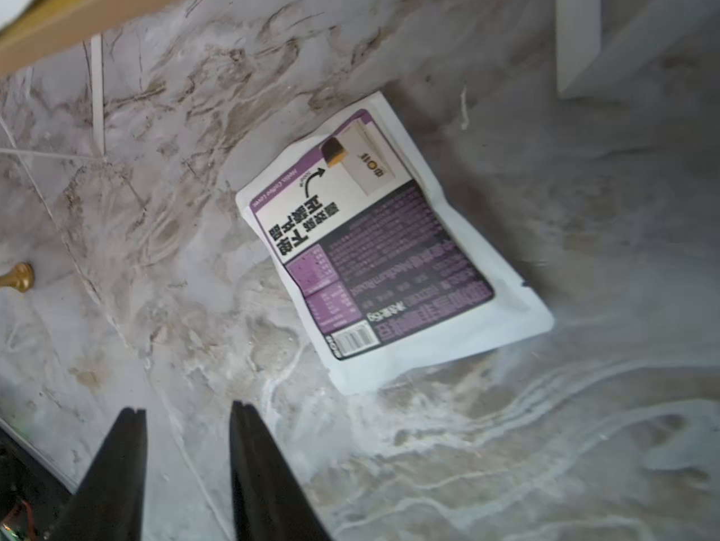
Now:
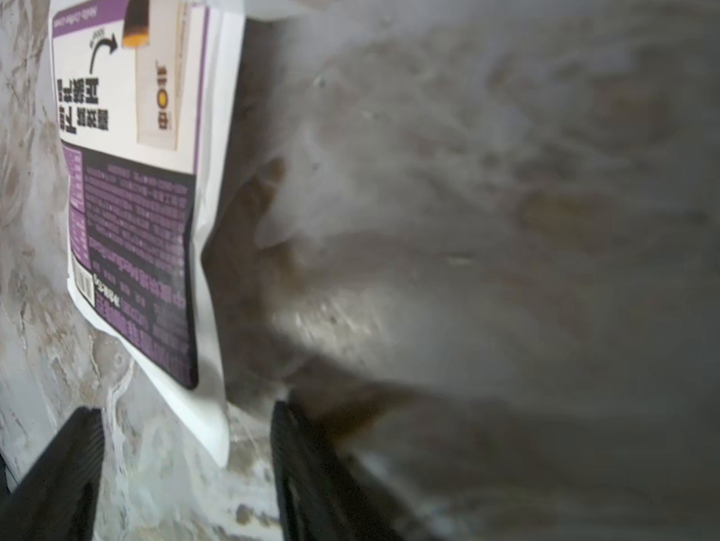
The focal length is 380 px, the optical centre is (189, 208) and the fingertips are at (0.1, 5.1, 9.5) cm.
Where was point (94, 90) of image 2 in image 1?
[315, 202]
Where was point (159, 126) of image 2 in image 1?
[378, 176]
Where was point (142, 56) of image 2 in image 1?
[347, 160]
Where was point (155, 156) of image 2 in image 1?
[383, 191]
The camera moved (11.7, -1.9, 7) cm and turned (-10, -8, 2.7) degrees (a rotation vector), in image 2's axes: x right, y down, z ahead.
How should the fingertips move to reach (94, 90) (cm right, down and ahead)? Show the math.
Match in image 1: (315, 202)
Lens distortion: small
Corrected for the turn = (315, 202) rotated by (10, 8, -2.7) degrees = (379, 125)
Parallax in x = 379 - 94 = 285 px
Pixels from centre = 379 - 189 = 190 px
Depth = (focal length * move right - pixels from centre * move ahead) / parallax = (380 * 11.7 - 190 * 7) / 285 = (4446 - 1330) / 285 = 3116 / 285 = 10.9 cm
Right of the camera: about -2.7 cm
Down from the camera: about -3.2 cm
Offset = (right, down, depth) - fingertips = (-2.7, -3.2, 10.9) - (0.1, 5.1, 9.5) = (-2.8, -8.3, 1.4) cm
Is that point where the fingertips would close? no
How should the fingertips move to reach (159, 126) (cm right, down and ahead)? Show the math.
Match in image 1: (378, 176)
Lens distortion: small
Corrected for the turn = (378, 176) rotated by (10, 8, -2.7) degrees = (454, 90)
Parallax in x = 454 - 159 = 295 px
Pixels from centre = 454 - 189 = 265 px
Depth = (focal length * move right - pixels from centre * move ahead) / parallax = (380 * 11.7 - 265 * 7) / 295 = (4446 - 1855) / 295 = 2591 / 295 = 8.8 cm
Right of the camera = (x - centre x) * depth / focal length = (159 - 189) * 8.8 / 380 = -0.7 cm
Down from the camera = (y - centre y) * depth / focal length = (126 - 208) * 8.8 / 380 = -1.9 cm
Offset = (right, down, depth) - fingertips = (-0.7, -1.9, 8.8) - (0.1, 5.1, 9.5) = (-0.8, -7.0, -0.7) cm
Is that point where the fingertips would close? no
